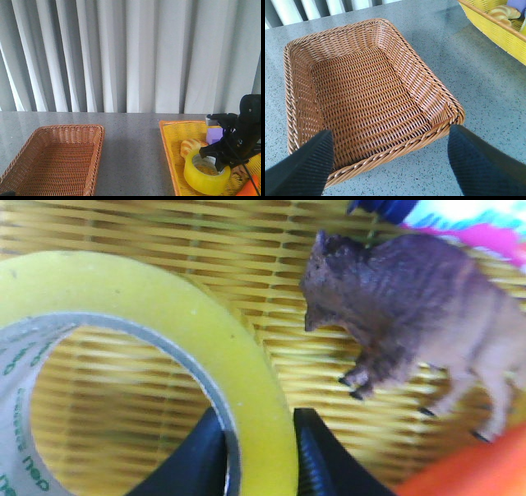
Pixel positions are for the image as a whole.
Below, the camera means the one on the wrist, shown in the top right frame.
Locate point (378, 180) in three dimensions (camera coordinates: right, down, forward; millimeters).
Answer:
(-26, 134, 295)

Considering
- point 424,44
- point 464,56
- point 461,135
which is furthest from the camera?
point 424,44

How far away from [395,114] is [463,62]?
0.217 meters

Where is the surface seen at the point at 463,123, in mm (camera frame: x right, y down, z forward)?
(119, 61, 352)

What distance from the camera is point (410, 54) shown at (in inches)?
15.28

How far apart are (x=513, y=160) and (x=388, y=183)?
250mm

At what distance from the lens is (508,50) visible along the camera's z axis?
17.82 inches

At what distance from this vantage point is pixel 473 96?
0.391m

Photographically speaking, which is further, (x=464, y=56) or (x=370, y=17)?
(x=370, y=17)

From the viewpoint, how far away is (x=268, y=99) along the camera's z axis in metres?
0.414

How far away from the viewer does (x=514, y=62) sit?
45.0 cm

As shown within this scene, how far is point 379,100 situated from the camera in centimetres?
37.9

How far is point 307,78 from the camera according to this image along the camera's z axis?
16.23 inches

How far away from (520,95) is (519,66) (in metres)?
0.088

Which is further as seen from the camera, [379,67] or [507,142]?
[379,67]

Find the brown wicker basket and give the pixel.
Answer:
(444,101)

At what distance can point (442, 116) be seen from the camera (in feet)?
1.029

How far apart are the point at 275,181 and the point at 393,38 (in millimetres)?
407
